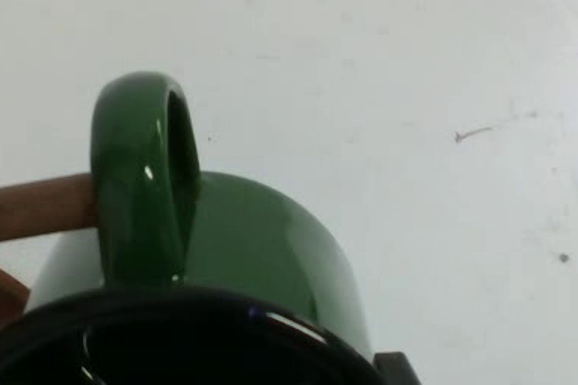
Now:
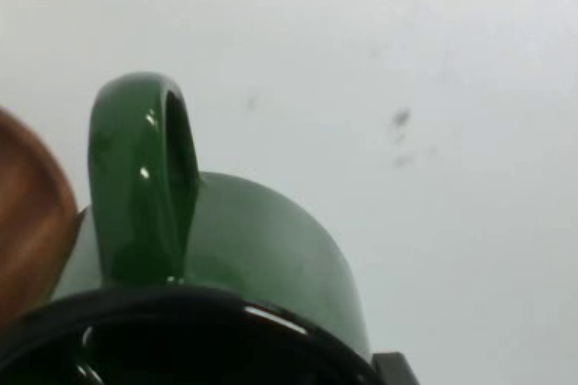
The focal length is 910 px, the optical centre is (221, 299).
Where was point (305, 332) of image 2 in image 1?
moved
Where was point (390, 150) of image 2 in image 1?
out of view
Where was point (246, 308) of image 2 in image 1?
moved
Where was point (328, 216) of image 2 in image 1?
out of view
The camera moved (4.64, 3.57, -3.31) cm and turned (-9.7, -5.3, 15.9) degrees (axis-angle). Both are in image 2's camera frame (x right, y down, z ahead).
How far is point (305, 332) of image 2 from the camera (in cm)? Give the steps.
Match in image 1: it moved, so can't triangulate
Depth by eye ≈ 14.1 cm
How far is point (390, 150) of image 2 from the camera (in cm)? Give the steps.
Match in image 1: out of view, so can't triangulate
Depth by eye ≈ 36.8 cm
